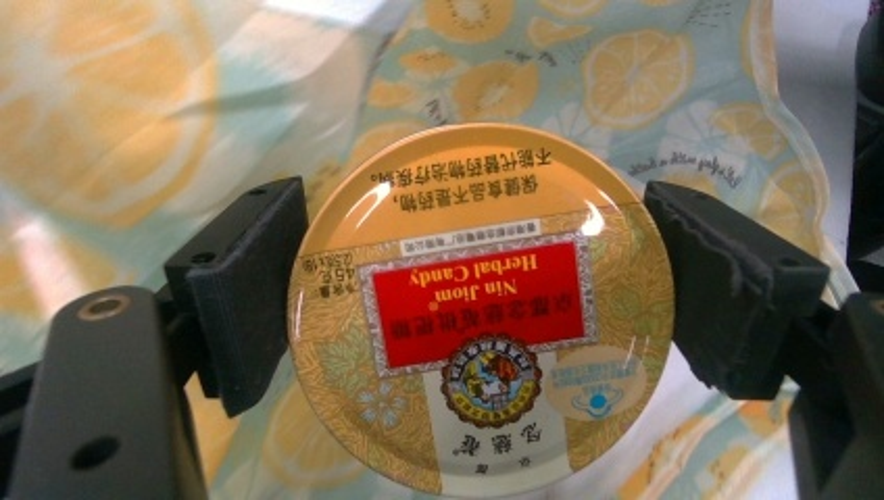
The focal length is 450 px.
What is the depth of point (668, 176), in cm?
21.4
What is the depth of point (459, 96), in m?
0.225
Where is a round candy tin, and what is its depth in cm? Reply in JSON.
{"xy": [480, 294], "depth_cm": 8.0}
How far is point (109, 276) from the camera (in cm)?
17.9
